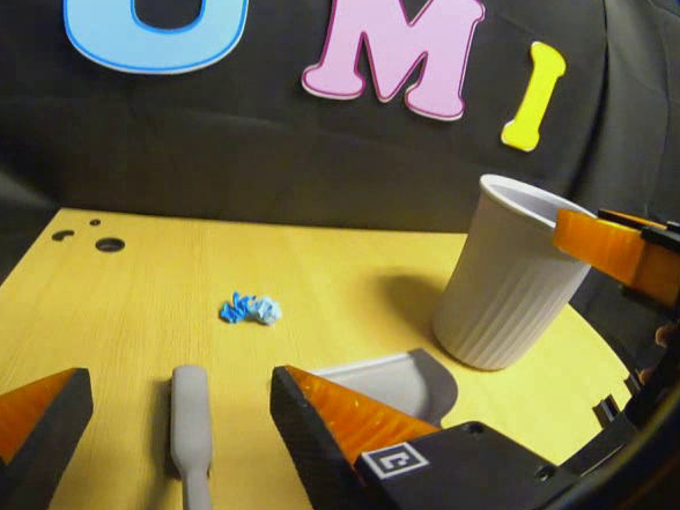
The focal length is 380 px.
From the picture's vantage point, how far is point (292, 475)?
0.303 metres

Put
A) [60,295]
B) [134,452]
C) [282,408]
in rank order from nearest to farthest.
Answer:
[282,408], [134,452], [60,295]

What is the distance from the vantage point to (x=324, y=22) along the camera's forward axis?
0.488 metres

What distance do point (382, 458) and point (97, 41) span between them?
0.593 metres

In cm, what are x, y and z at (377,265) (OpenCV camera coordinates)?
(7.5, 2.4, 72.3)

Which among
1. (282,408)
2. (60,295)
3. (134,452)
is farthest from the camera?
(60,295)

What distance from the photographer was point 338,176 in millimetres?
681

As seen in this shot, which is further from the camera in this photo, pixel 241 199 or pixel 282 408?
pixel 241 199

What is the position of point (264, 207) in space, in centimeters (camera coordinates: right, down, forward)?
(-13.9, -9.9, 66.6)

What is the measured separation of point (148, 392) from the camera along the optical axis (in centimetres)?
32.6

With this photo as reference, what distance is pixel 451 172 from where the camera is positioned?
0.791m

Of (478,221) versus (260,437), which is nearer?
(260,437)

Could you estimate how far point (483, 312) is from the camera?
50.2 cm

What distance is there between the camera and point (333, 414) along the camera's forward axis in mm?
127

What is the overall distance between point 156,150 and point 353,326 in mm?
438

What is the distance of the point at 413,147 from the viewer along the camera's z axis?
70.7 cm

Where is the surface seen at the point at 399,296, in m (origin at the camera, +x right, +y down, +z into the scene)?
(0.108, 0.082, 0.645)

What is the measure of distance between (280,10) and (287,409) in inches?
22.89

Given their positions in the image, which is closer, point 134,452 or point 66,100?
point 134,452

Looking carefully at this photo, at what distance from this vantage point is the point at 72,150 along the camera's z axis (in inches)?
17.62

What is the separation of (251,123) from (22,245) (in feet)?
1.592

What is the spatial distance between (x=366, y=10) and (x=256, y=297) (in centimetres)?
55.1

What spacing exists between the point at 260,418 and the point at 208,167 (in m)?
0.448
